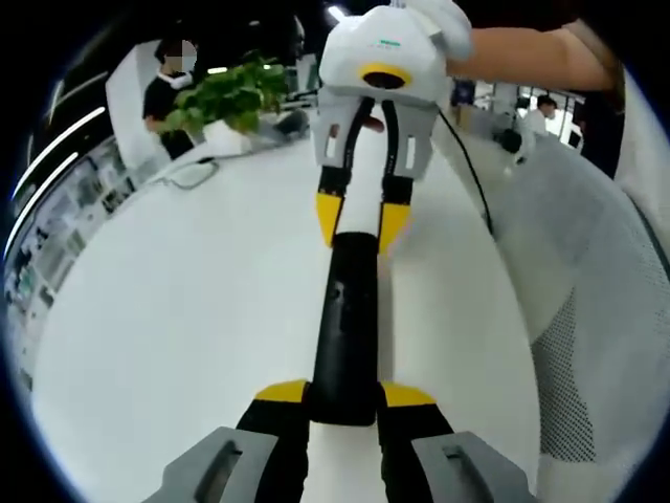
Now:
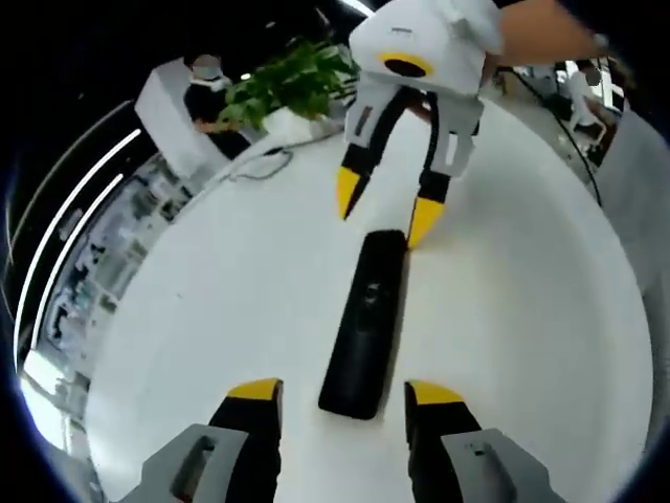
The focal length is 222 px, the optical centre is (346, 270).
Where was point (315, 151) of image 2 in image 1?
[242, 165]
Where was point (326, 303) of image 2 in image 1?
[201, 303]
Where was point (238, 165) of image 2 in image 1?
[177, 167]
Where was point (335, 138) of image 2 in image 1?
[261, 154]
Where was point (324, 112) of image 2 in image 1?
[253, 129]
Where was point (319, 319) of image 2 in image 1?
[195, 315]
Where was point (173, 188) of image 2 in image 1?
[118, 178]
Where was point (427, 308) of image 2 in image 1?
[268, 313]
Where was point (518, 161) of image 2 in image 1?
hidden
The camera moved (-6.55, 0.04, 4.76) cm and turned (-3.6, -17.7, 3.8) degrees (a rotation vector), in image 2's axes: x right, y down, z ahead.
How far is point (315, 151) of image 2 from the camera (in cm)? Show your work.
Same point in image 1: (242, 165)
Lens distortion: too large to triangulate
Estimated depth ≈ 46.7 cm
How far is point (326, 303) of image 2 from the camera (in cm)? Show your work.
Same point in image 1: (201, 303)
Lens distortion: too large to triangulate
Estimated depth ≈ 18.8 cm
